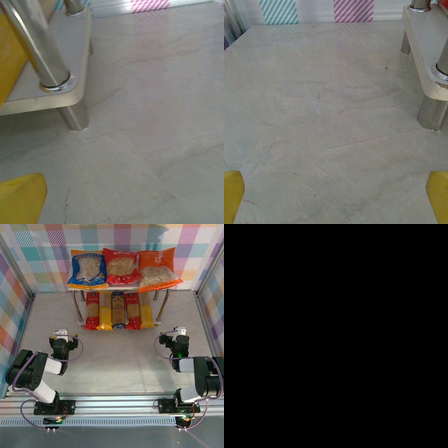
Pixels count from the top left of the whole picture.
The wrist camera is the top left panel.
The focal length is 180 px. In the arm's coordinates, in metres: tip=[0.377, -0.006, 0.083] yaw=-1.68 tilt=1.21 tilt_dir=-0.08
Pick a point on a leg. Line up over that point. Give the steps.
Leg: at (75, 114)
Spot straight below the gripper: (142, 217)
Gap right in the image ≈ -0.066 m
Gap up in the image ≈ 0.089 m
Image right, in the arm's axes = (cos(yaw), sin(yaw)) = (cos(-1.68), sin(-1.68)) = (-0.109, -0.994)
Image up, in the arm's axes = (-sin(yaw), cos(yaw)) = (0.994, -0.109)
Move = gap right × image right + gap up × image up = -0.066 × (-0.109, -0.994) + 0.089 × (0.994, -0.109) = (0.096, 0.056) m
Target = tip + move = (0.377, -0.006) + (0.096, 0.056) = (0.473, 0.050) m
Distance to move = √(0.096² + 0.056²) = 0.111 m
Lined up before moving (within 0.02 m)? 0.111 ≥ 0.02, so no
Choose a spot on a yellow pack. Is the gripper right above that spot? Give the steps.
Yellow pack: at (0, 60)
Spot straight below the gripper: (142, 217)
Gap right in the image ≈ -0.115 m
Gap up in the image ≈ 0.101 m
Image right, in the arm's axes = (cos(yaw), sin(yaw)) = (cos(-1.68), sin(-1.68)) = (-0.109, -0.994)
Image up, in the arm's axes = (-sin(yaw), cos(yaw)) = (0.994, -0.109)
Move = gap right × image right + gap up × image up = -0.115 × (-0.109, -0.994) + 0.101 × (0.994, -0.109) = (0.113, 0.103) m
Target = tip + move = (0.377, -0.006) + (0.113, 0.103) = (0.490, 0.097) m
Distance to move = √(0.113² + 0.103²) = 0.153 m
Lined up (within 0.02 m)? 0.153 ≥ 0.02, so no
